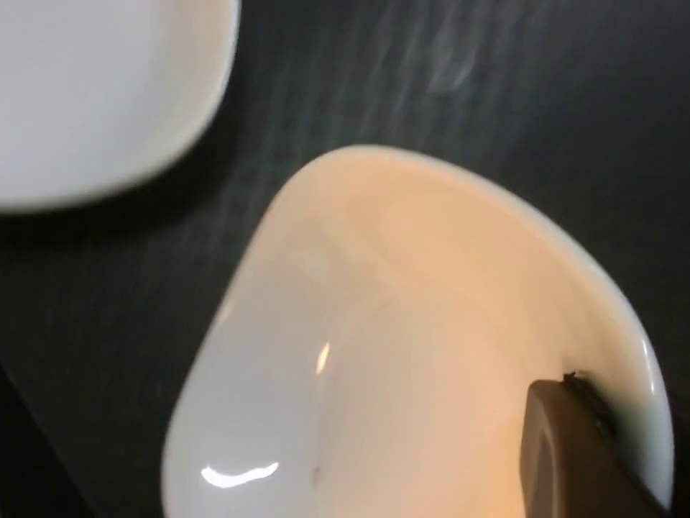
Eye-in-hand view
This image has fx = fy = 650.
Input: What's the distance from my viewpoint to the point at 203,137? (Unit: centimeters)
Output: 24 cm
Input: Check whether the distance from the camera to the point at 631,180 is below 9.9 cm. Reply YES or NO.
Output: NO
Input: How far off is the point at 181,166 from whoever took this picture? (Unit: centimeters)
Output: 24 cm
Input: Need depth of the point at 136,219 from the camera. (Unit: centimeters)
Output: 23 cm
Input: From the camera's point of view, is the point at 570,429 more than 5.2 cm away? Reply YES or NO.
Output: YES
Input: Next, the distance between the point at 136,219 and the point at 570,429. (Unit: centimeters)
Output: 18 cm
